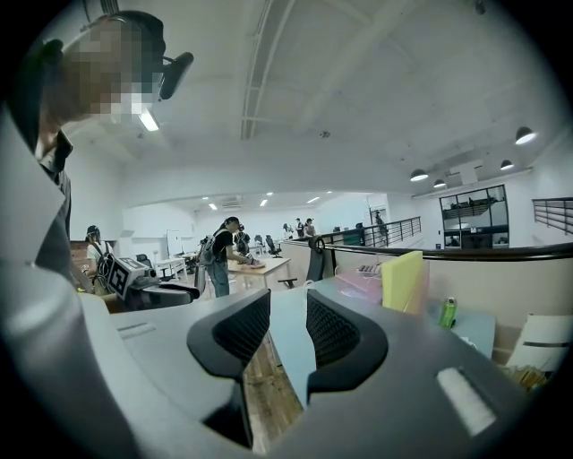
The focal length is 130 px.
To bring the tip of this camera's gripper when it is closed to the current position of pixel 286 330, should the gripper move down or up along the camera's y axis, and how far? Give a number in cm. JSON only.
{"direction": "down", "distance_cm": 48.2}

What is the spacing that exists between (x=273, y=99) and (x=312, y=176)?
189.5 cm

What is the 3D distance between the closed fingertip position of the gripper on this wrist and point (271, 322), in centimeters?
74.3

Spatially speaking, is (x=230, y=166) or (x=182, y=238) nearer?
(x=230, y=166)

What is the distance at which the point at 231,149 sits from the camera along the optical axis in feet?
8.512

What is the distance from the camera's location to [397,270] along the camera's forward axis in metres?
0.395

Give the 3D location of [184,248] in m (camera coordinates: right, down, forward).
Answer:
(-4.111, 0.990, 4.551)

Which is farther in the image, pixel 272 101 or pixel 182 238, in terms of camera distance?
pixel 182 238

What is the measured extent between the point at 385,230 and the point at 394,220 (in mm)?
733

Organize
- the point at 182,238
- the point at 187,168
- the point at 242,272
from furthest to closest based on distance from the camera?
the point at 182,238 → the point at 187,168 → the point at 242,272

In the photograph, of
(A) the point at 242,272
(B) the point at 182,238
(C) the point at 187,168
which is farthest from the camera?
(B) the point at 182,238

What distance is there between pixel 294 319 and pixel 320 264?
0.634 m

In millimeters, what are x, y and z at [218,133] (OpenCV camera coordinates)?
(-1481, -1938, 2375)

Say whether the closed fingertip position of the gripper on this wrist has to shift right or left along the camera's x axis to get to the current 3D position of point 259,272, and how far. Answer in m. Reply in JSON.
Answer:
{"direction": "left", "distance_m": 0.386}

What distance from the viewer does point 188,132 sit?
205.3 cm

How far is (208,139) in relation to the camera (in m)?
2.418

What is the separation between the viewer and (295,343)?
0.476 metres

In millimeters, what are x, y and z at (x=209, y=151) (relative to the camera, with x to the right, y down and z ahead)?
(-1694, -1538, 2442)

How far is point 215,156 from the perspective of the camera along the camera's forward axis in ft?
8.168

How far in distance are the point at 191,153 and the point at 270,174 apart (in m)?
1.816

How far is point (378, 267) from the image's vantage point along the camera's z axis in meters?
0.553

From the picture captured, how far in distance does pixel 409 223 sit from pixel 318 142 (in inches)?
216.32

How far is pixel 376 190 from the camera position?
397.7 centimetres

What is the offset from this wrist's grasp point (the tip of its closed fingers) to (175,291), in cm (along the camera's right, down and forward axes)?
(-20.8, 7.6, 8.9)

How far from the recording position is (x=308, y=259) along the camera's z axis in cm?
182.4

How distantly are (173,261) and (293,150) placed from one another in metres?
4.613

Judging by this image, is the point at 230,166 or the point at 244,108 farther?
the point at 230,166
